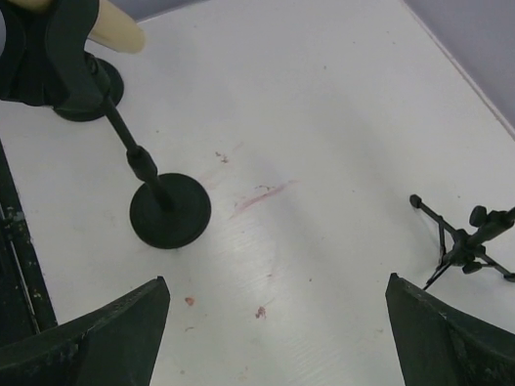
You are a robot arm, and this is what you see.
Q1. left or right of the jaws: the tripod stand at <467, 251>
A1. Right.

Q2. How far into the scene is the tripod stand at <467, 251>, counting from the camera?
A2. 43.9 cm.

